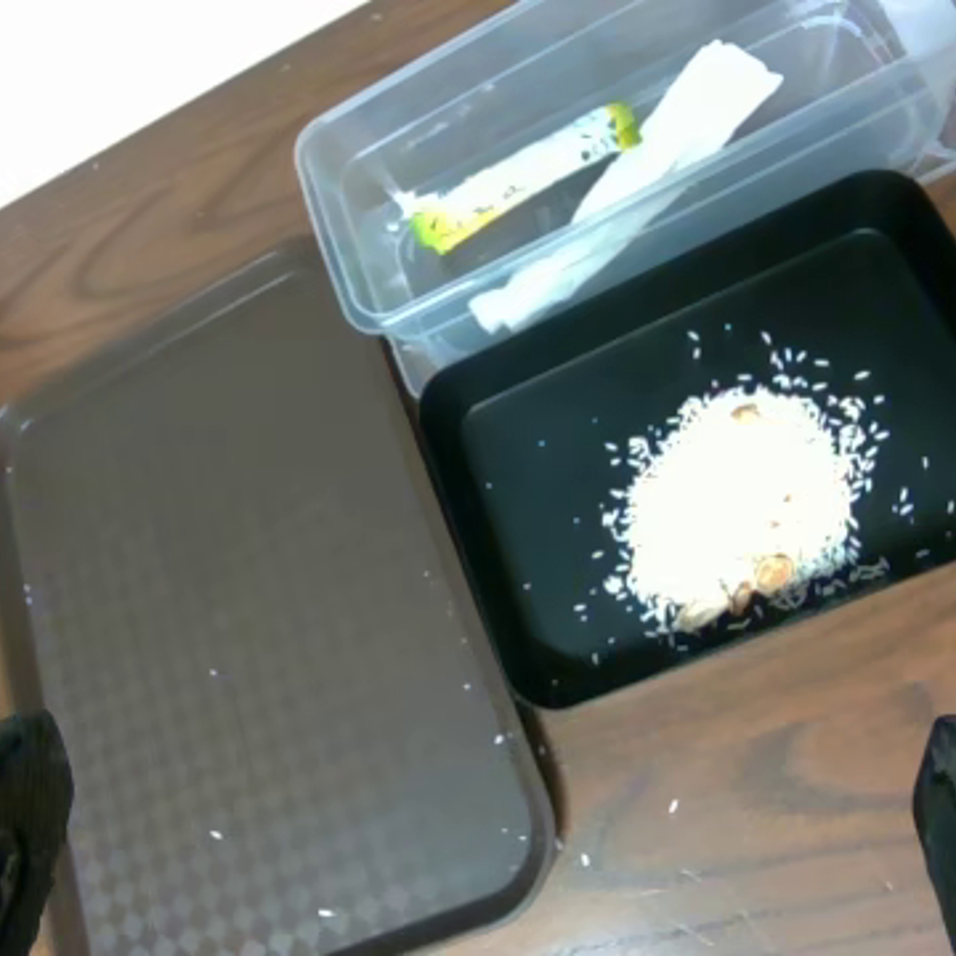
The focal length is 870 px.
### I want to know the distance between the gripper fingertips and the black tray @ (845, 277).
0.417 m

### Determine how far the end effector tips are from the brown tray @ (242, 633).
0.433 m

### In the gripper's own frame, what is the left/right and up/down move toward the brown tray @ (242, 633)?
left by 0.141 m and down by 0.221 m

